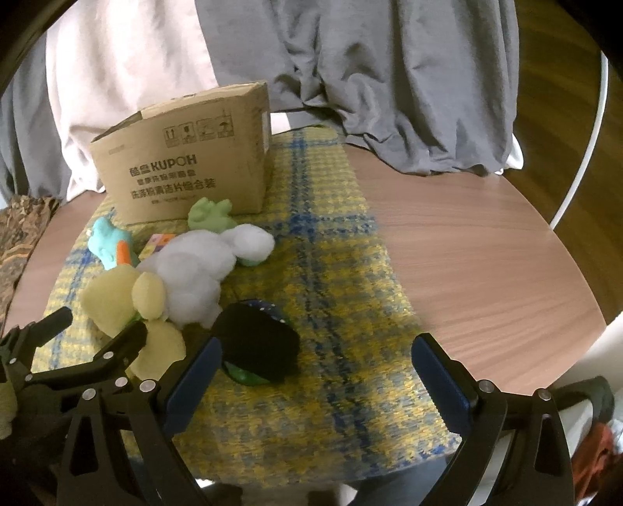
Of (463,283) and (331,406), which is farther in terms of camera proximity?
(463,283)

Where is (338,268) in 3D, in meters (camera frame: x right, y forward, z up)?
(0.024, 0.233, -0.001)

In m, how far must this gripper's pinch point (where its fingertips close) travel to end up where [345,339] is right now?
0.065

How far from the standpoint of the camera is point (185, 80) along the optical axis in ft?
1.152

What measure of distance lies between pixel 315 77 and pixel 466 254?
45.1 centimetres

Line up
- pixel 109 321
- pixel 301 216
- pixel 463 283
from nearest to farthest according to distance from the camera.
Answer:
1. pixel 109 321
2. pixel 463 283
3. pixel 301 216

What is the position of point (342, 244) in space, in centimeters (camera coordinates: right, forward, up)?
(3.1, 25.4, 2.4)

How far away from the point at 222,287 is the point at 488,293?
28.6cm

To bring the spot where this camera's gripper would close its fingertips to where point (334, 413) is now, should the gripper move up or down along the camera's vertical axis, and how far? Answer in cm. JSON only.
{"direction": "down", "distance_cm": 6.7}

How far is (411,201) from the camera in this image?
324 millimetres

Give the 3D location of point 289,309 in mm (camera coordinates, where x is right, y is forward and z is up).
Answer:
(-21, 203, -36)

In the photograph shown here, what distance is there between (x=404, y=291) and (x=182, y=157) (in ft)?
0.898

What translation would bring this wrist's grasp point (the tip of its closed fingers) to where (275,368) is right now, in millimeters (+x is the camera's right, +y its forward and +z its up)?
(-24, 6, -24)

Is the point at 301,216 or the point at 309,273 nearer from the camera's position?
the point at 309,273

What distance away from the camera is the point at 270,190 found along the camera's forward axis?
326 millimetres

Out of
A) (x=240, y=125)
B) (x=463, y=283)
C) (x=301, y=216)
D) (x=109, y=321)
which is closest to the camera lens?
(x=109, y=321)

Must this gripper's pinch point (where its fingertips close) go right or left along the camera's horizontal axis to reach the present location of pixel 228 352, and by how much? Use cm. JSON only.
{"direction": "left", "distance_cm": 5.1}

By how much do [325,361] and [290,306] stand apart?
0.185 ft

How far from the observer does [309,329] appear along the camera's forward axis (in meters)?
0.191

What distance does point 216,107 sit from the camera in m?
0.177

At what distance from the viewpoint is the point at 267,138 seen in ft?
0.983

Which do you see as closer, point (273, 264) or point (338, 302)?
point (338, 302)

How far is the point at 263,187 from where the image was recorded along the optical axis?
292 mm

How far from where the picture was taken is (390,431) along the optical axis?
13.6 centimetres

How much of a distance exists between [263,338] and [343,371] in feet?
0.239

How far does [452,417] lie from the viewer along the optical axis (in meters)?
0.061
